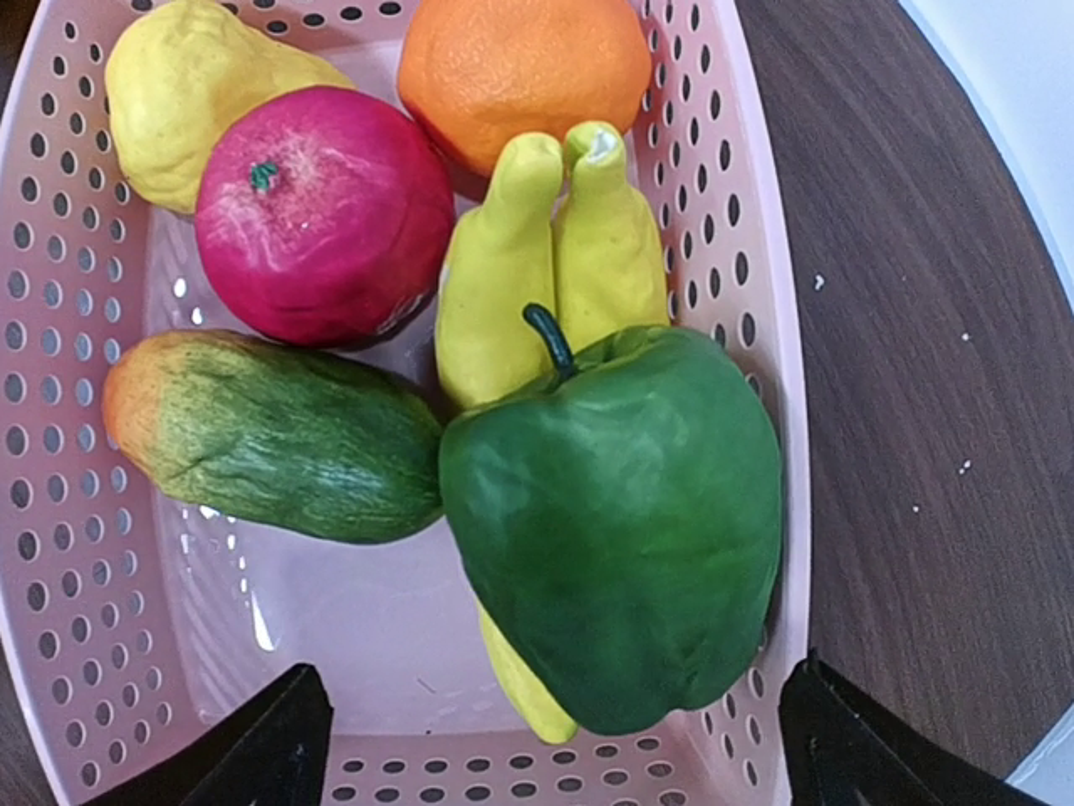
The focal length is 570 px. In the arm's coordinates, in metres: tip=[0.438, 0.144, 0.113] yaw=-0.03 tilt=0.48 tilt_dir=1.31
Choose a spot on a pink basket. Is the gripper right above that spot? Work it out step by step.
Pink basket: at (151, 612)
Where the gripper would land: (546, 674)
Offset right in the picture ≈ -0.138 m
Offset up in the picture ≈ -0.016 m (as if seen from straight overhead; perspective puts the point's pixel above the landing spot)
Picture right, in the arm's axes = (cos(yaw), sin(yaw)) = (cos(-0.03), sin(-0.03)) = (1.000, -0.030)
Picture up, in the arm's axes = (-sin(yaw), cos(yaw)) = (0.030, 1.000)
Move = offset right × picture right + offset up × picture up = -0.138 × (1.000, -0.030) + (-0.016) × (0.030, 1.000) = (-0.138, -0.012) m
Target = tip + move = (0.438, 0.144) + (-0.138, -0.012) = (0.300, 0.132) m
Length of the move = √((-0.138)² + (-0.012)²) = 0.139 m
Lined up (within 0.02 m)? 0.139 ≥ 0.02, so no
